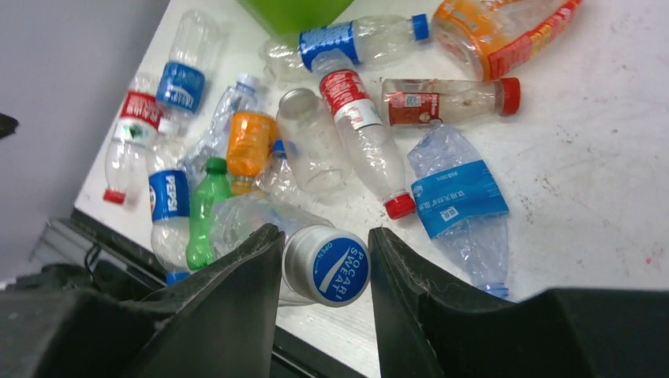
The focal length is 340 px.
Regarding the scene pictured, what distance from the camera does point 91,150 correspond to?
69.3 cm

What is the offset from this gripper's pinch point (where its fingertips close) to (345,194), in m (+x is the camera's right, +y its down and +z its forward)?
(0.021, -0.010, 0.295)

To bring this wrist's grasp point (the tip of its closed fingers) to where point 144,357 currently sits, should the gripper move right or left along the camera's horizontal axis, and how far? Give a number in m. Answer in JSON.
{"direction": "left", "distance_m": 0.022}

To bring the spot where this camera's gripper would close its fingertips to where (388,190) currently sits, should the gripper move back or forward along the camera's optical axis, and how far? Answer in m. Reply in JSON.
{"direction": "forward", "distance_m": 0.234}

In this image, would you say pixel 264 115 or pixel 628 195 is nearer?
pixel 628 195

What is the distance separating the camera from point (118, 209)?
0.603 metres

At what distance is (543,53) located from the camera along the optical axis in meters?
0.394

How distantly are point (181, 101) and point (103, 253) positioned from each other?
29.7 cm

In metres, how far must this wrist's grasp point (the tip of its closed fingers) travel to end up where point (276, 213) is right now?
0.034

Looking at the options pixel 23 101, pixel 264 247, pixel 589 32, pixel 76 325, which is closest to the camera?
pixel 76 325

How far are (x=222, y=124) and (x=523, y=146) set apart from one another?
39.1cm

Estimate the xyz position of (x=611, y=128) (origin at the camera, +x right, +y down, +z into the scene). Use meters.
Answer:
(0.289, -0.062, 0.349)

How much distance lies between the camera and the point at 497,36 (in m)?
0.356

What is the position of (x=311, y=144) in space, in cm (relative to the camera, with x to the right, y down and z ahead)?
(-2.6, -5.4, 42.3)

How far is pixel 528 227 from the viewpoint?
35.5 centimetres

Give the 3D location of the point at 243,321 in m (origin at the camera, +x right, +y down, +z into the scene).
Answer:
(-0.021, 0.032, 0.082)

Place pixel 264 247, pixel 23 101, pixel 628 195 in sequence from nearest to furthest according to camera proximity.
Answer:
pixel 264 247 < pixel 628 195 < pixel 23 101

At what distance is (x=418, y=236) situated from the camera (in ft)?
1.293

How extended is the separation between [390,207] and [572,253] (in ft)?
0.602

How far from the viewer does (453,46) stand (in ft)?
1.332

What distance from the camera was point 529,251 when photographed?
0.350m

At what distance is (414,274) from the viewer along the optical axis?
0.089 m

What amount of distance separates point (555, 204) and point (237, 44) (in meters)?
0.537

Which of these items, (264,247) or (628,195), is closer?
(264,247)

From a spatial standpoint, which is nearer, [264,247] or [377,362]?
[264,247]

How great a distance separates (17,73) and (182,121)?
281mm

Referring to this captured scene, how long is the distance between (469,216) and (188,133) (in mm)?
467
